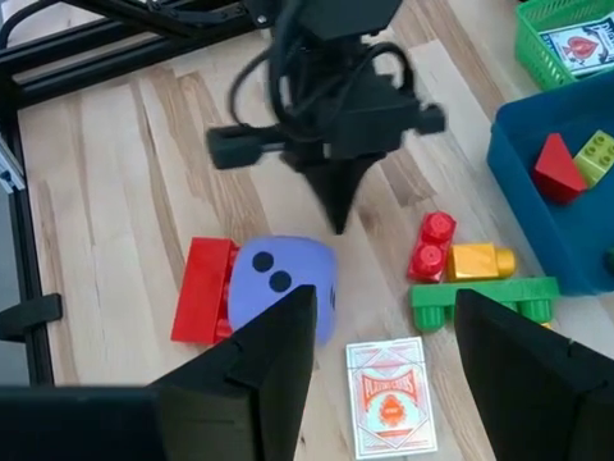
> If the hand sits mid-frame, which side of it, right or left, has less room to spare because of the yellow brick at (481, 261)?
Right
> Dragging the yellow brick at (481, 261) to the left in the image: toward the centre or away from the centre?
Toward the centre
